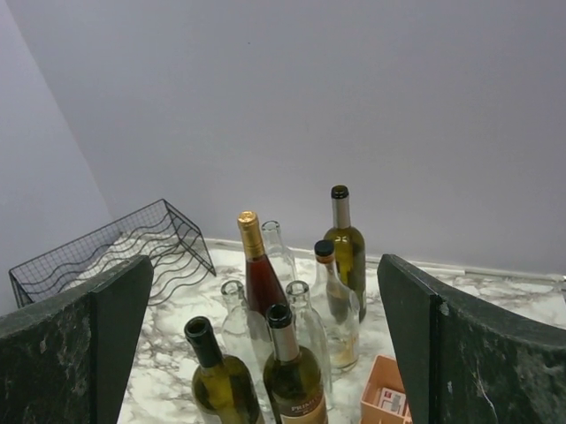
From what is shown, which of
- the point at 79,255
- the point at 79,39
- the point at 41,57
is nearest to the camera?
the point at 79,39

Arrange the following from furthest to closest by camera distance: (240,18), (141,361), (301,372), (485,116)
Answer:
(141,361) → (240,18) → (485,116) → (301,372)

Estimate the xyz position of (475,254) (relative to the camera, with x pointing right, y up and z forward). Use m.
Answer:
(0.409, -0.091, 0.816)

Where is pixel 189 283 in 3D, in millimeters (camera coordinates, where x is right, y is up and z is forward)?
(-224, -171, 917)

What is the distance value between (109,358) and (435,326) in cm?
9.1

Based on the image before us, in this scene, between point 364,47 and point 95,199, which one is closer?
point 364,47

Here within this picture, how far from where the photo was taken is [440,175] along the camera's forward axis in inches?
29.30

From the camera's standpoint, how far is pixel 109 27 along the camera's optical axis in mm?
799

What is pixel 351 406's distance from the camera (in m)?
0.613

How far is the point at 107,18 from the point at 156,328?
65.7 cm

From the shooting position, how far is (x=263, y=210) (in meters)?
0.947

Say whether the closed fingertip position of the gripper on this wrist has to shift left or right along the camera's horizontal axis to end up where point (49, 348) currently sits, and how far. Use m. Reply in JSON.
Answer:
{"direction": "left", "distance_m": 0.044}

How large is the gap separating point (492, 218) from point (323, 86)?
42.3 cm

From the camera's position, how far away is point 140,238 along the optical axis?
3.657 ft

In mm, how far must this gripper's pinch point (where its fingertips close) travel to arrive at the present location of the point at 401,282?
52

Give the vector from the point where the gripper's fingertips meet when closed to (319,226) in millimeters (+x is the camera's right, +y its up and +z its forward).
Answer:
(93, -15, 765)

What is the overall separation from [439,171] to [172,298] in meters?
0.639

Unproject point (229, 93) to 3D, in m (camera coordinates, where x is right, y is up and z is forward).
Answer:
(-0.111, 0.246, 0.794)

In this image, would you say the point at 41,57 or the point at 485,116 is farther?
the point at 41,57

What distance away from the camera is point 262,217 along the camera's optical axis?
37.77 inches

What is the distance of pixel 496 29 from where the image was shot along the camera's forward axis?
0.584m

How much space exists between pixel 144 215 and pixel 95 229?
0.489ft

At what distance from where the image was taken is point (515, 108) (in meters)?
0.635

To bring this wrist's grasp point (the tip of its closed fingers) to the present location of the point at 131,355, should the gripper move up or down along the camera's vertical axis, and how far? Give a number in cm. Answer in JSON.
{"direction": "down", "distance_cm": 2.9}

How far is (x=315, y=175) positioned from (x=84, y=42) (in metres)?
0.588

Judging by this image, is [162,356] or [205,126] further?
[205,126]

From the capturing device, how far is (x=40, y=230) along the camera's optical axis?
941 mm
